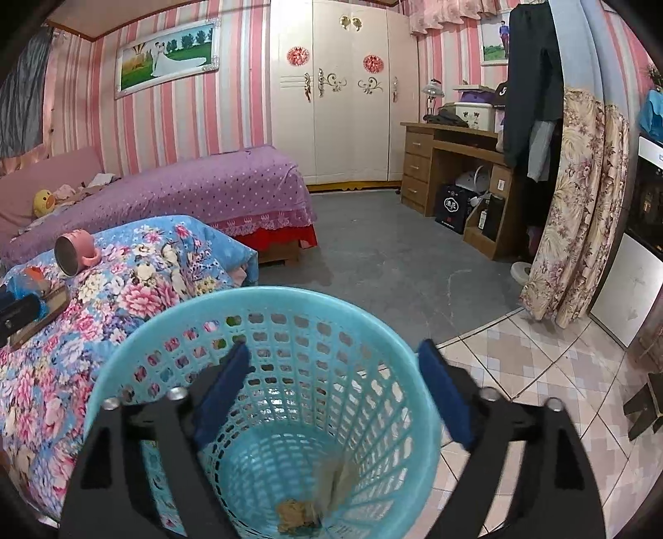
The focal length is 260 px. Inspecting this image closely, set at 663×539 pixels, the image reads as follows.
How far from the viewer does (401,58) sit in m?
1.930

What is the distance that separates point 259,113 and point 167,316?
2944mm

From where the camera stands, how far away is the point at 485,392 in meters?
0.066

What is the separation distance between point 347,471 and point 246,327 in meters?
0.231

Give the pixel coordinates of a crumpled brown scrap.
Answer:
[296,516]

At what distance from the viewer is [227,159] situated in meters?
1.440

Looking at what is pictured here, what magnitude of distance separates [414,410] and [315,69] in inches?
102.57

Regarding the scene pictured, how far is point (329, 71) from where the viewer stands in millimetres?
1873

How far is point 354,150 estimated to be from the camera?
235.2cm

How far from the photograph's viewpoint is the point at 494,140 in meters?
1.188

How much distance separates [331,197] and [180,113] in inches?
79.90

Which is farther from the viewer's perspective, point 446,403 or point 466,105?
point 466,105

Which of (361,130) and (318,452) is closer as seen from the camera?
(318,452)

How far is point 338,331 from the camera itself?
0.221 metres

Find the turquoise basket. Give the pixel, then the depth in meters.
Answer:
(137, 332), 0.174 meters

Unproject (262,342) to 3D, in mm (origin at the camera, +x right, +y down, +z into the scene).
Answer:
(-74, 74, 255)

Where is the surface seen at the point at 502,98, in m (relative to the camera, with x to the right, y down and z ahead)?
(1.166, -1.189, 1.144)

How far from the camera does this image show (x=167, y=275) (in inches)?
12.14
